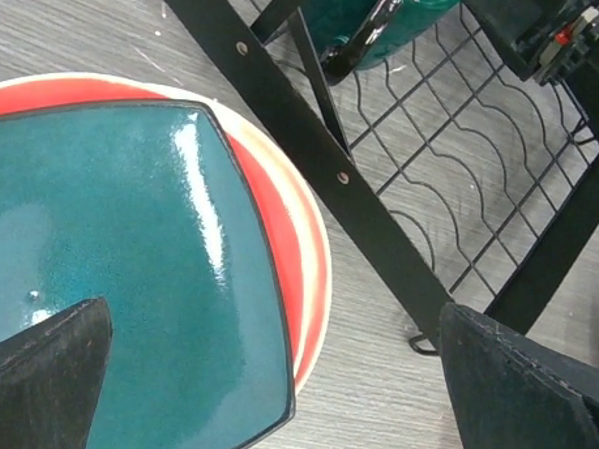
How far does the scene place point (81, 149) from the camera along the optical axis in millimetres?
267

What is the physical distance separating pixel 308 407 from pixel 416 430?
0.296 feet

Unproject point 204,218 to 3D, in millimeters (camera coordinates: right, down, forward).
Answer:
(-48, -3, 281)

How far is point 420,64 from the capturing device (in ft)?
1.541

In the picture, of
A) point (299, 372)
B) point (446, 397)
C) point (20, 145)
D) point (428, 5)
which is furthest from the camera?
point (446, 397)

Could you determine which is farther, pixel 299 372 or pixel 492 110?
pixel 492 110

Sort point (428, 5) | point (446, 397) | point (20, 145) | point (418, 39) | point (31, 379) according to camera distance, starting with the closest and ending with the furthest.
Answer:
1. point (31, 379)
2. point (20, 145)
3. point (428, 5)
4. point (446, 397)
5. point (418, 39)

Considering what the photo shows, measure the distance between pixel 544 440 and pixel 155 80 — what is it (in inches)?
12.82

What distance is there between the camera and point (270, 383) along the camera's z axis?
27.3 centimetres

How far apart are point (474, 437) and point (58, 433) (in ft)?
0.289

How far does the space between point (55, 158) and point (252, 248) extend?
10.4 cm

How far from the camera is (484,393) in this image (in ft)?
0.380

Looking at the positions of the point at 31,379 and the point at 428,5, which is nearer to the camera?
the point at 31,379

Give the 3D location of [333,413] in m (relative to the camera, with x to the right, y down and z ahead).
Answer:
(0.022, 0.126, 0.372)

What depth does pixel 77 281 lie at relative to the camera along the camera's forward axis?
25.8cm

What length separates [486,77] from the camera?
19.74 inches

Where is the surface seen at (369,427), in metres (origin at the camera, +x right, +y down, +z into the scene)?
(0.048, 0.139, 0.382)

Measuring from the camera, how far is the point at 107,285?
0.858ft

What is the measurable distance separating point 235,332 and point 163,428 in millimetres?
55

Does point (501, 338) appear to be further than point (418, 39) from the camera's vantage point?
No

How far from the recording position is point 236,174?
0.290 metres

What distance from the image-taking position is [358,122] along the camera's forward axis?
0.427 metres

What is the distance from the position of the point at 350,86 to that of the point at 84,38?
0.629 feet
